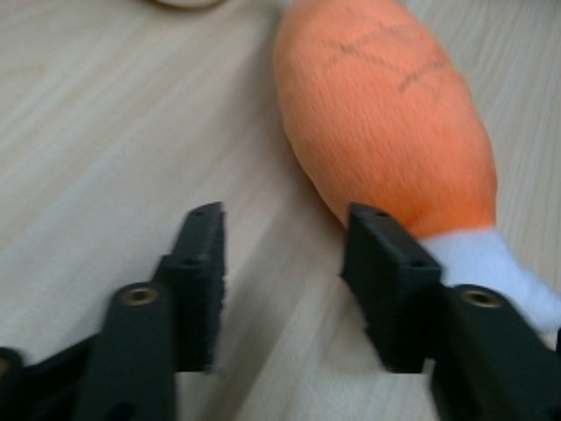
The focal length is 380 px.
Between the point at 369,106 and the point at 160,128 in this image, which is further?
the point at 160,128

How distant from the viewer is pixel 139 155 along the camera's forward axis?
149mm

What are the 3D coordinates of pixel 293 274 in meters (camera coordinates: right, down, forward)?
(0.005, 0.024, 0.144)

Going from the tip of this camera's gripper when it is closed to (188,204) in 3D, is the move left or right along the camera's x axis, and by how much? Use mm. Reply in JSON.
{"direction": "left", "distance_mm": 37}

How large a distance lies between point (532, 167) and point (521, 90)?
58 millimetres

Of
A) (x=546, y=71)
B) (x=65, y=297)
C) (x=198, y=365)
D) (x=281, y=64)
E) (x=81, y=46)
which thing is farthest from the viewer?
(x=546, y=71)

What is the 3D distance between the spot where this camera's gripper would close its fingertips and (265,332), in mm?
39

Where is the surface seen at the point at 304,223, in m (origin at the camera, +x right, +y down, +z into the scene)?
(0.009, 0.005, 0.155)

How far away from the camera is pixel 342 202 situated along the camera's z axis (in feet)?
0.435

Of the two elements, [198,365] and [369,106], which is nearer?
[198,365]

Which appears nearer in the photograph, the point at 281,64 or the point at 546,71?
the point at 281,64

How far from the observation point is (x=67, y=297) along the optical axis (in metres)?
0.119

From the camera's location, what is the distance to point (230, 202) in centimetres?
15.0

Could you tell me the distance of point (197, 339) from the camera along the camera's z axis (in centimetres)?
7.5

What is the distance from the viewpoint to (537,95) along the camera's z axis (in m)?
0.235

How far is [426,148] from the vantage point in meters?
0.123

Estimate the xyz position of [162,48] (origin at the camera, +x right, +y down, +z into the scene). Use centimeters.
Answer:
(-5.7, -7.8, 17.8)

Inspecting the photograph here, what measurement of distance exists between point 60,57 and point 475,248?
17.7 cm

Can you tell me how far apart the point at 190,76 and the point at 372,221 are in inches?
4.86

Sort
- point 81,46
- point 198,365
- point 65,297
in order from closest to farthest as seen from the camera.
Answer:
point 198,365 → point 65,297 → point 81,46

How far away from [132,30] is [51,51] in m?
0.038

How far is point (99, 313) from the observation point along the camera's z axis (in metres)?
0.120

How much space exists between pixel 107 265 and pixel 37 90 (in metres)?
0.084

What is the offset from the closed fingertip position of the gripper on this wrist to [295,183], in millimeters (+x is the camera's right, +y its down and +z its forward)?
(5, -19, 48)

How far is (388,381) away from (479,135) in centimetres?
8.9

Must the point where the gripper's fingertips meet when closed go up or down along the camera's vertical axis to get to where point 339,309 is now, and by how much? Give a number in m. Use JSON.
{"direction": "down", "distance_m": 0.029}

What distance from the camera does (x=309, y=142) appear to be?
131 mm
